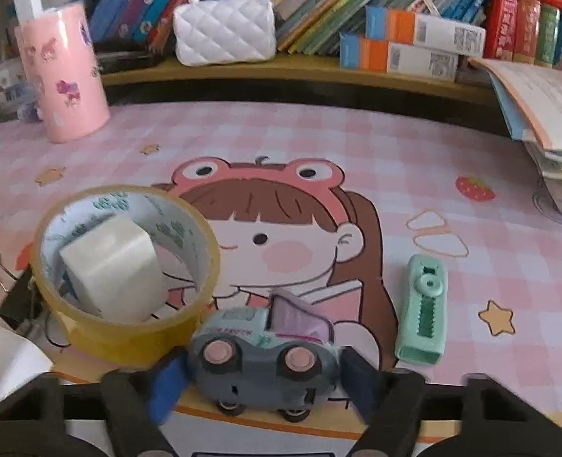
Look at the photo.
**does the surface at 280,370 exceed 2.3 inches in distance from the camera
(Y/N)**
Y

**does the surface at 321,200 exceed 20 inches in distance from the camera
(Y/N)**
N

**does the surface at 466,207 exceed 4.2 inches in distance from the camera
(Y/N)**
Y

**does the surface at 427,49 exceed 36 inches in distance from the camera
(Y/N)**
N

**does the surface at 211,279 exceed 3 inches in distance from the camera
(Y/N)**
Y

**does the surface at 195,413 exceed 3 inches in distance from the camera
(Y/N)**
Y

